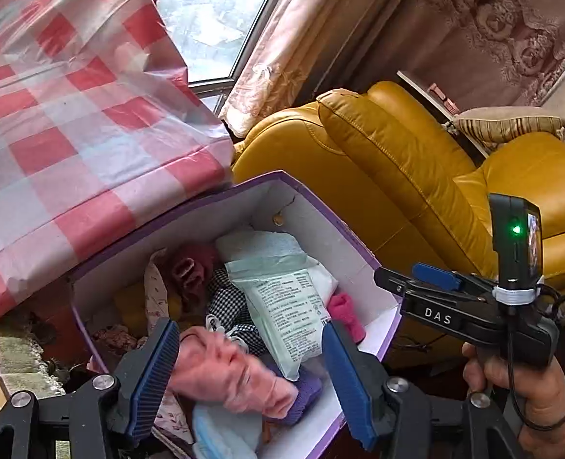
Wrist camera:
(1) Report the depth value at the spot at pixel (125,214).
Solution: ~0.209 m.
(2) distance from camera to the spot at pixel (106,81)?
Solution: ~0.302 m.
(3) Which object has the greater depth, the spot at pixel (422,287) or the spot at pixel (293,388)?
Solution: The spot at pixel (293,388).
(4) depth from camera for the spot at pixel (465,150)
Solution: ~1.148 m.
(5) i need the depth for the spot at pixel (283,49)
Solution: ~0.985 m.
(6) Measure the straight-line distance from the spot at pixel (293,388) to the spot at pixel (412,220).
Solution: ~0.442 m.
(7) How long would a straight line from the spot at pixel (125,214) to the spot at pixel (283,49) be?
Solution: ~1.030 m.
